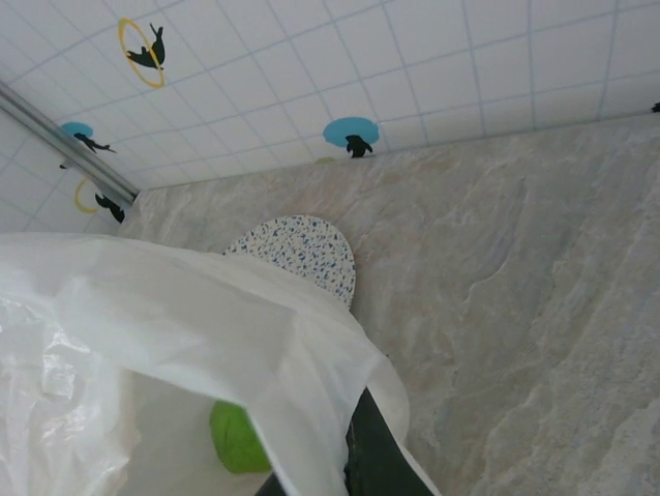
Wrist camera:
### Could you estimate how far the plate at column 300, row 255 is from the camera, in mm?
550 millimeters

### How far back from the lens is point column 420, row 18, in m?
0.432 meters

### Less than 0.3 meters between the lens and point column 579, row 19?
no

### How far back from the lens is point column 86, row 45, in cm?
58.1 centimeters

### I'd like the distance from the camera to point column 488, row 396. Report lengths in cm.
36.1 centimeters

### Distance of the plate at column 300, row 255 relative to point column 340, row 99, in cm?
22.0 centimeters

